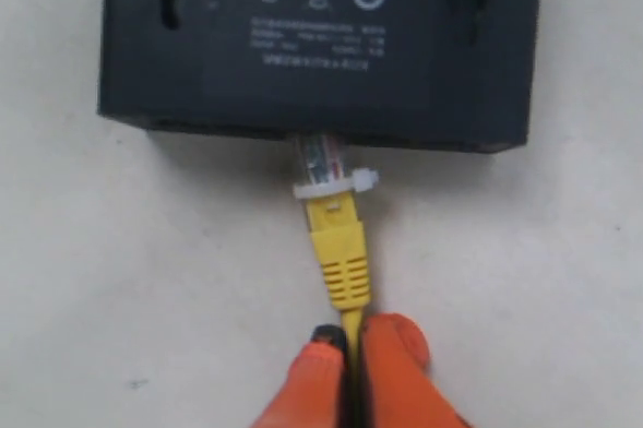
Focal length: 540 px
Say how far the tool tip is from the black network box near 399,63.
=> 67 mm
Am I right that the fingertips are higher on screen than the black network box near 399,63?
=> no
